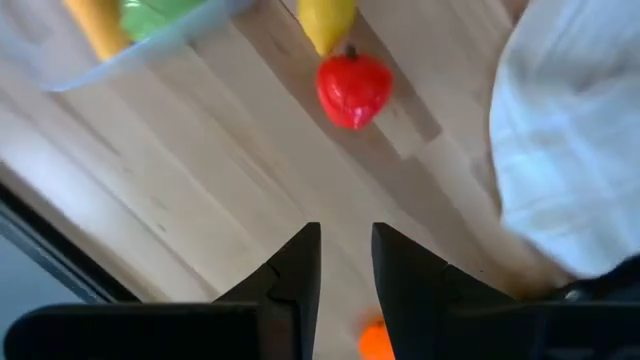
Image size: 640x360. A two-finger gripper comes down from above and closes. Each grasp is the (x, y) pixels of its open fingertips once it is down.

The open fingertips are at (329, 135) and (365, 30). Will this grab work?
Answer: Yes

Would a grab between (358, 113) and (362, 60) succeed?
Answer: No

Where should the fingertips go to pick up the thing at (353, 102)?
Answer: [[306, 76], [398, 101]]

